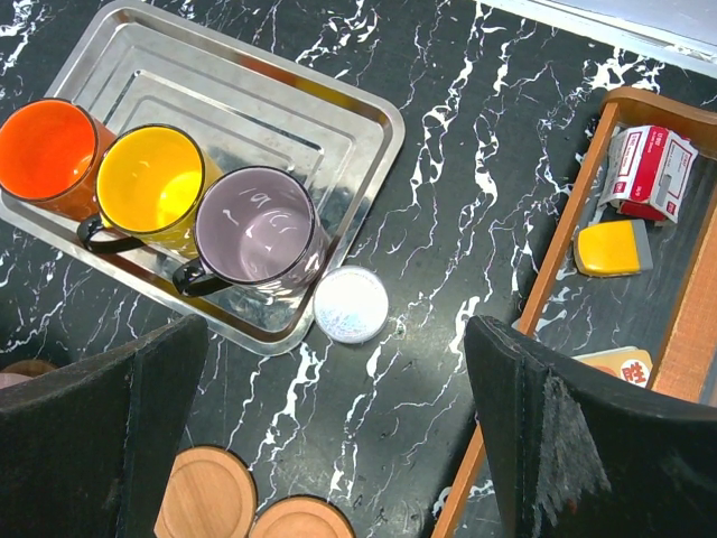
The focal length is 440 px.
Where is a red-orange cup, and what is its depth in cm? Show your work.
Location: (53, 145)
Endpoints: (40, 206), (65, 101)
Size in pixels = √((65 − 40)² + (206 − 101)²) = 108 px
Actual size ≈ 8.7 cm
Depth = focal length × actual size / size in pixels = 440 × 8.7 / 108 = 35.4 cm
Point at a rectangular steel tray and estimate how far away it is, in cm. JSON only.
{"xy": [142, 64], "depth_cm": 44.8}
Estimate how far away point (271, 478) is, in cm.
36.8
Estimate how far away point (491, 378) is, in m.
0.12
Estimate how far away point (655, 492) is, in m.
0.06
